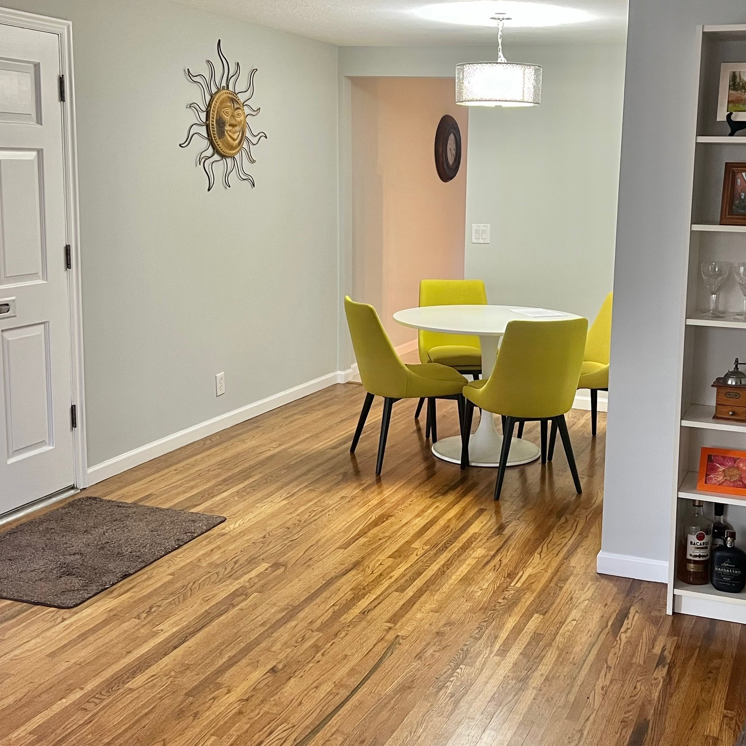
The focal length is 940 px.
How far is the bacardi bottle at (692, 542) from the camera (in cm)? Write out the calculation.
Edges: (696, 500), (692, 584)
Real span: about 29.3 cm
Span in pixels = sqrt((696 - 692)^2 + (584 - 500)^2) = 84 px
Depth = focal length * real span / span in pixels = 940 * 29.3 / 84 = 327.9 cm
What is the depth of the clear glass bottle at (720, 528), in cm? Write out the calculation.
Edges: (716, 503), (714, 548)
Real span: about 15.6 cm
Span in pixels = sqrt((716 - 714)^2 + (548 - 503)^2) = 45 px
Depth = focal length * real span / span in pixels = 940 * 15.6 / 45 = 325.9 cm
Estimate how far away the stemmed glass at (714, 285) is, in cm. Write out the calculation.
Edges: (715, 261), (712, 317)
Real span: about 19.1 cm
Span in pixels = sqrt((715 - 712)^2 + (317 - 261)^2) = 56 px
Depth = focal length * real span / span in pixels = 940 * 19.1 / 56 = 320.6 cm
